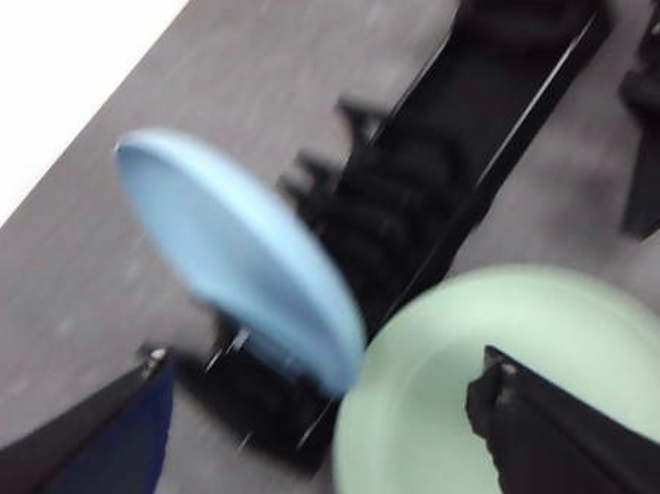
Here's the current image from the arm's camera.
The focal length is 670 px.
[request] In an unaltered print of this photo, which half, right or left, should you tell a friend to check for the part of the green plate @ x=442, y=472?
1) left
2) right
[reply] 2)
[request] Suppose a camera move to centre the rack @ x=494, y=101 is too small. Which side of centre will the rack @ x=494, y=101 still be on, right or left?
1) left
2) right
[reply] 2)
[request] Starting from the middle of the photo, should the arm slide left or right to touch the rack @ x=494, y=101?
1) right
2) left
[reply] 1)
